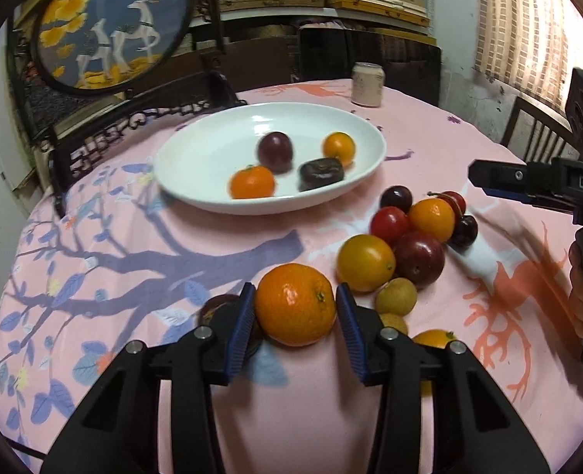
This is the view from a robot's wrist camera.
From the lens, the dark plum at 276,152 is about 21 cm away.
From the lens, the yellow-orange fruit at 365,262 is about 13 cm away.
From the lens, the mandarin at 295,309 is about 11 cm away.
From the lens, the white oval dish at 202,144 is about 28 cm away.
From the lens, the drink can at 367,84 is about 37 cm away.
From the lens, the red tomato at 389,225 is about 16 cm away.
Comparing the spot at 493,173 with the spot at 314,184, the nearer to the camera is the spot at 493,173.
